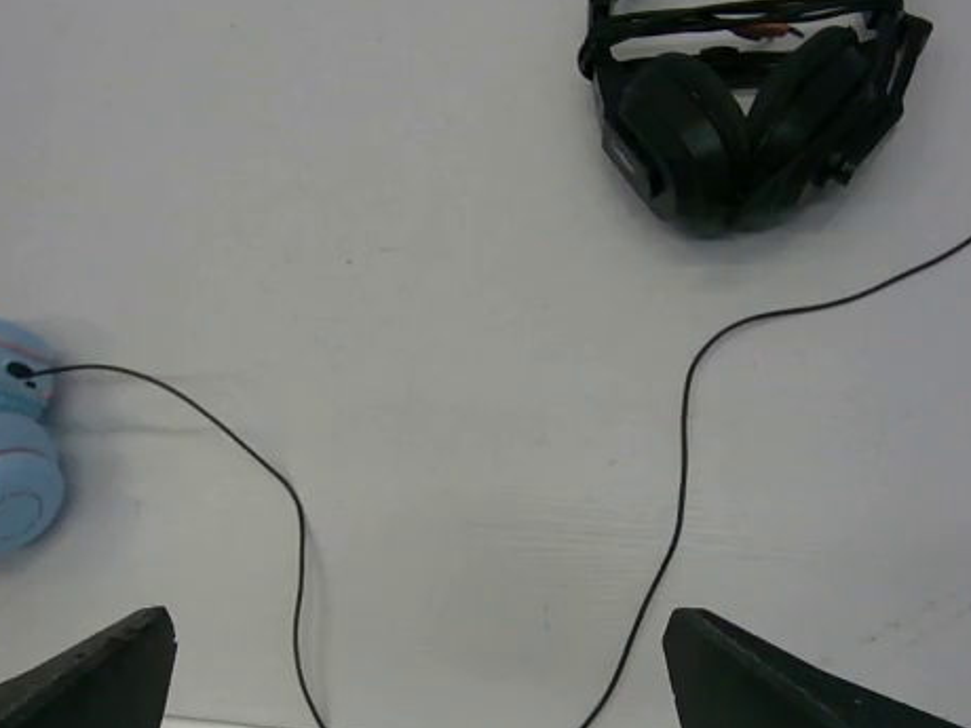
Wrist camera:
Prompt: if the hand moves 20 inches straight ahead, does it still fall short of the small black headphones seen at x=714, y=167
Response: No

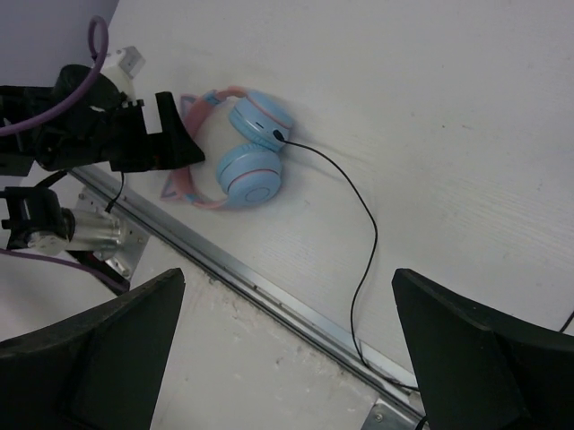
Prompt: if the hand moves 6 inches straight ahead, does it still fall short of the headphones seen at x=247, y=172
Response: Yes

